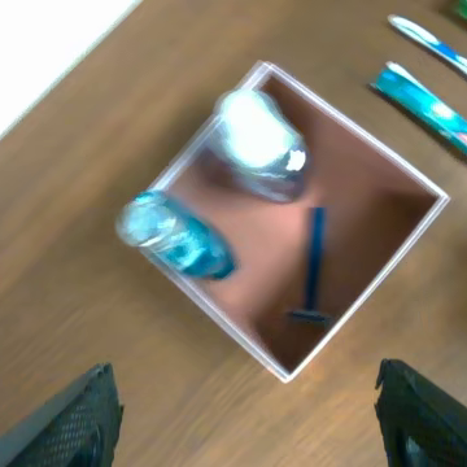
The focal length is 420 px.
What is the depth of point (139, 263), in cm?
45.1
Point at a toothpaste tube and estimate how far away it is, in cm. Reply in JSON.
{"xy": [397, 84], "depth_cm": 42.8}
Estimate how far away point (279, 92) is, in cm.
38.6
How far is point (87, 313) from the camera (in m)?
0.451
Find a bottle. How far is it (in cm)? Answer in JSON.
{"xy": [157, 226], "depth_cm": 27.0}
